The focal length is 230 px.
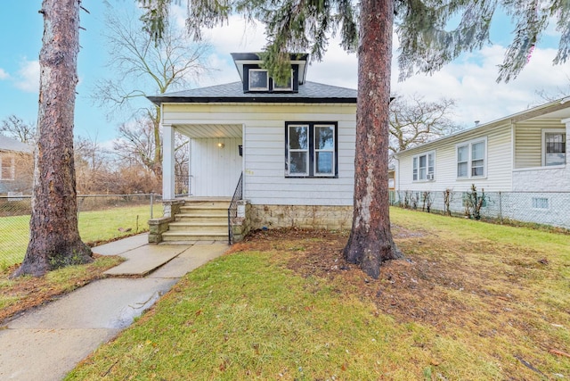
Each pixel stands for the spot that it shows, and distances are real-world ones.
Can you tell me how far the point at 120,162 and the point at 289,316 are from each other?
77.8 ft

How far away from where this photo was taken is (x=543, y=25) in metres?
4.62

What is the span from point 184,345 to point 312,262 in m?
2.31

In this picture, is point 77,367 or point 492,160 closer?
point 77,367

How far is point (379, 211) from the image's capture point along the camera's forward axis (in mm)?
3574

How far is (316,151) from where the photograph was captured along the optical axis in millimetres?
7039

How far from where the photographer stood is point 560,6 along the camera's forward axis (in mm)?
4227

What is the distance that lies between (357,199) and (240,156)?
6.04m

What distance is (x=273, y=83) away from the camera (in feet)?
25.5

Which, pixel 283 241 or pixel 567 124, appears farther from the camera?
pixel 567 124

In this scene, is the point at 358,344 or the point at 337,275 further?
the point at 337,275

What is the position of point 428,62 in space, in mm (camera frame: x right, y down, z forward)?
(3554, -3147, 5691)

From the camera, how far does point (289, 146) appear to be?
23.1 feet

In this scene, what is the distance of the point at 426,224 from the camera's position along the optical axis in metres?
8.68

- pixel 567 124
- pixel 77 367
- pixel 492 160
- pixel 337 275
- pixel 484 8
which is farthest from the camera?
pixel 492 160

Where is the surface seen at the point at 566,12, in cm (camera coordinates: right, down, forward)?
(520, -327, 425)

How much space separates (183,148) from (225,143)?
15786 millimetres

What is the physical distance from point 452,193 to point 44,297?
14.5 m

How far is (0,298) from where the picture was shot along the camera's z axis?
2953 millimetres

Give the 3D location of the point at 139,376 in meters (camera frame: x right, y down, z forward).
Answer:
(-1.10, 1.40, 1.74)

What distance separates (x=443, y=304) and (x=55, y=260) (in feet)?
19.3

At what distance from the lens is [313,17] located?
539 centimetres

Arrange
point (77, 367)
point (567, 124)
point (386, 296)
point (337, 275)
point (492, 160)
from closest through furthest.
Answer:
point (77, 367) → point (386, 296) → point (337, 275) → point (567, 124) → point (492, 160)
